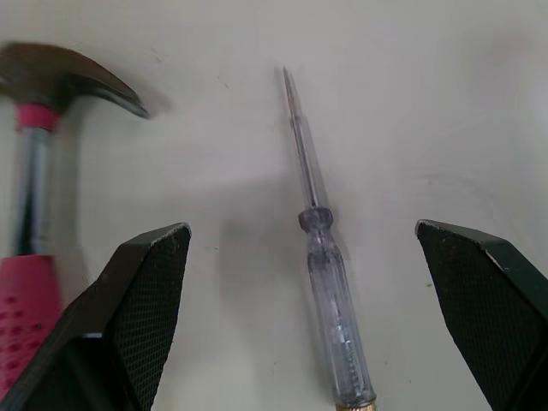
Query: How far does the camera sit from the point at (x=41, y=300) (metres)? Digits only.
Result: 0.105
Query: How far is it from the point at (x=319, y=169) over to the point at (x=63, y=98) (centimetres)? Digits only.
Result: 9.8
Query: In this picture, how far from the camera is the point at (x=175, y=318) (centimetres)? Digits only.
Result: 8.6
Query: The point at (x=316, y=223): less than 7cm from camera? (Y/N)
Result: N
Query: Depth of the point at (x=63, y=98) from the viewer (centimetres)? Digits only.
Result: 12.2
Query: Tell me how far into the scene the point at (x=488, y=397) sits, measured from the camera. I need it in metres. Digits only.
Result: 0.068
